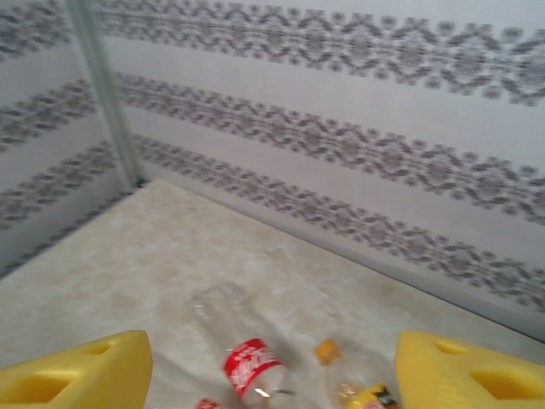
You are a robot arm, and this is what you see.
(1) Is the loose orange cap at pixel (325, 351) thinner than 13 mm in width?
A) Yes
B) No
Solution: B
(2) camera frame: the location of the red-labelled bottle at pixel (251, 366) relative to the loose orange cap at pixel (325, 351), as left/right, up/down, forward/back distances?
A) left by 89 mm, down by 6 mm, back by 30 mm
B) right by 89 mm, down by 6 mm, back by 30 mm
Solution: A
